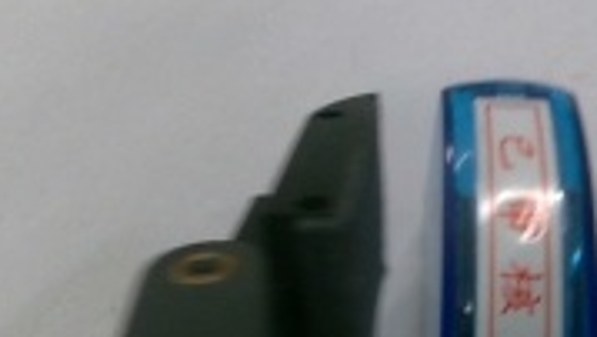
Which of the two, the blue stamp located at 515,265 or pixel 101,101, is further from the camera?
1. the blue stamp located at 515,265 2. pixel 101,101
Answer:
2.
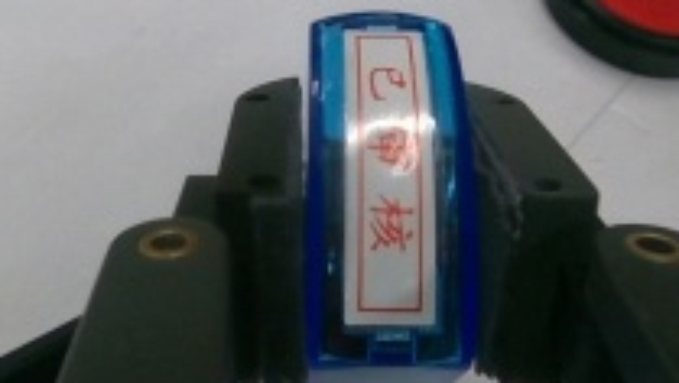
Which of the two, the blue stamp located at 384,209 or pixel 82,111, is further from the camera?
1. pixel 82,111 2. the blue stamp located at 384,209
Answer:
1.
